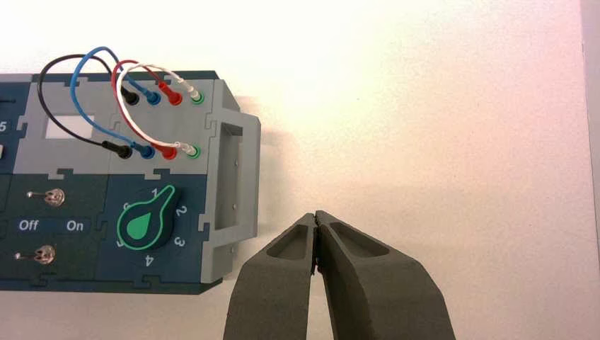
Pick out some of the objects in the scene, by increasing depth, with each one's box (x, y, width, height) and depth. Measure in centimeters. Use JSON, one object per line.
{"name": "white cable", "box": [116, 63, 84, 92], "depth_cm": 27.9}
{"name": "gray blue control panel", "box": [0, 72, 260, 222], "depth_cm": 28.5}
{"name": "black cable", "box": [37, 54, 94, 105], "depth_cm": 28.7}

